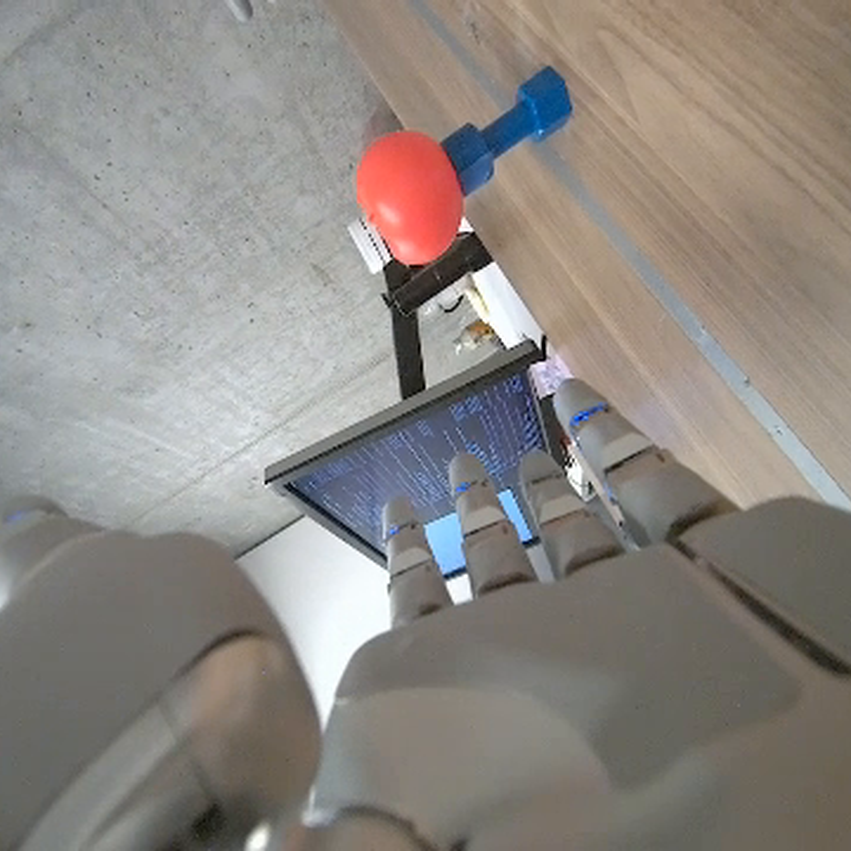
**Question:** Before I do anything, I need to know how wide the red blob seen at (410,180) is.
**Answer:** It measures about 5.0 centimetres.

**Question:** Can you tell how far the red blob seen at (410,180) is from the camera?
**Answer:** 27.0 centimetres, roughly.

